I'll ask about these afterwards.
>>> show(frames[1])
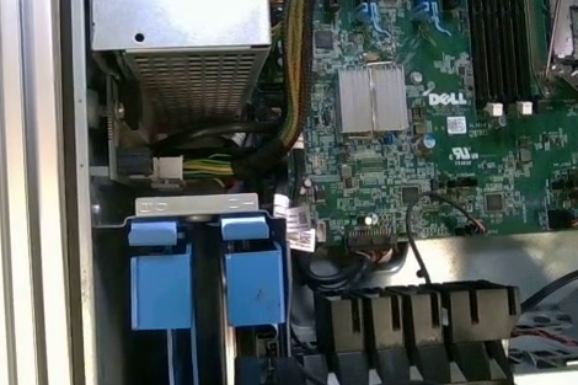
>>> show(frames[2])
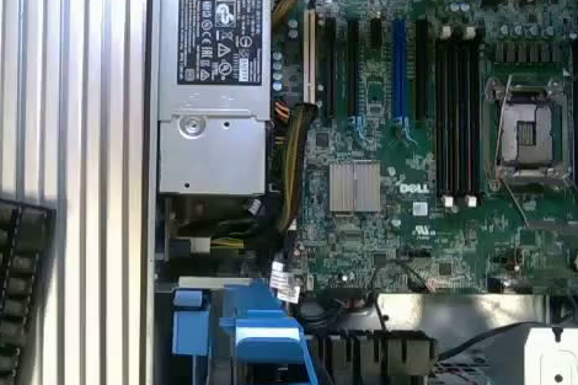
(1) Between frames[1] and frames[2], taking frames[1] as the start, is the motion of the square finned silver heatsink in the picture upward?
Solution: No
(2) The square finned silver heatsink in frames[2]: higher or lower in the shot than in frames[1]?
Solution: Lower
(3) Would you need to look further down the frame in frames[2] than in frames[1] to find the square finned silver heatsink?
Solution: Yes
